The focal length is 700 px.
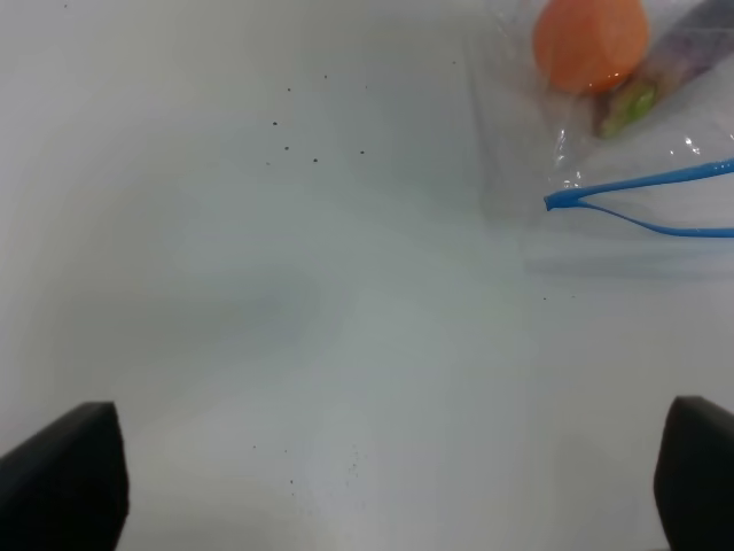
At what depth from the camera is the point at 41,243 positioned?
45.0cm

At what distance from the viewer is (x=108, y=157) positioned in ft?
1.555

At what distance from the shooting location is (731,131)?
0.513m

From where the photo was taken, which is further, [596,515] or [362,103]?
[362,103]

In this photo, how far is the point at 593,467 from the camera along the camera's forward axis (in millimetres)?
381

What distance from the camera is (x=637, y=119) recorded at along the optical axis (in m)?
0.511

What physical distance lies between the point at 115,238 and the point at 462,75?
271mm

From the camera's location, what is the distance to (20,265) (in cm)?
44.5

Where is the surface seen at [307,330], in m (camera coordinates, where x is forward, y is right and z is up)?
(0.436, -0.036, -0.037)

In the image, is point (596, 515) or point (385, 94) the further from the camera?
point (385, 94)

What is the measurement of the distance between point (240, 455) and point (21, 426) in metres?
0.129

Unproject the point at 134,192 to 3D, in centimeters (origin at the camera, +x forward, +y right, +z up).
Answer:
(46.5, -15.3, 5.2)

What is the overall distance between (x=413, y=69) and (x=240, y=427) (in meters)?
0.284

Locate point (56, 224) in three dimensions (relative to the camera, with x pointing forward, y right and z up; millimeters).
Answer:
(455, -200, 30)

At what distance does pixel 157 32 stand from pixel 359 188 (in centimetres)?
19.4

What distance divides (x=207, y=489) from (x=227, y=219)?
171mm

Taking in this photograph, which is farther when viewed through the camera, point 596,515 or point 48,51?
point 48,51

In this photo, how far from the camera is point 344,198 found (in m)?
0.472

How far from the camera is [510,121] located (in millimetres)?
506

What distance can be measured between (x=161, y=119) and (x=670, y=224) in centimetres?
35.7

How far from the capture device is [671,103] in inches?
20.47
